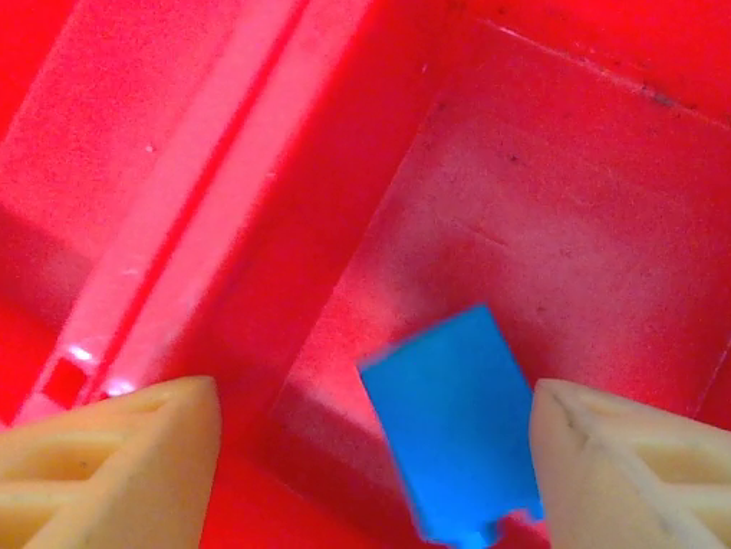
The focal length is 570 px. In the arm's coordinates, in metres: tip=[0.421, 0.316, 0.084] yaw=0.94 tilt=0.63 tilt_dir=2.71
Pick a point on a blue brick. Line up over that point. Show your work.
Blue brick: at (457, 436)
Spot straight below the gripper: (395, 377)
Error right in the picture ≈ 0.013 m
Error up in the picture ≈ -0.011 m
Picture right, in the arm's axes = (cos(yaw), sin(yaw)) = (cos(0.94), sin(0.94)) = (0.590, 0.808)
Picture up, in the arm's axes = (-sin(yaw), cos(yaw)) = (-0.808, 0.590)
Move = error right · picture right + error up · picture up = 0.013 · (0.590, 0.808) + (-0.011) · (-0.808, 0.590) = (0.017, 0.004) m
Target = tip + move = (0.421, 0.316) + (0.017, 0.004) = (0.438, 0.320) m
Length of the move = √(0.017² + 0.004²) = 0.017 m
Lined up to begin with (within 0.02 m)? 0.017 < 0.02, so yes
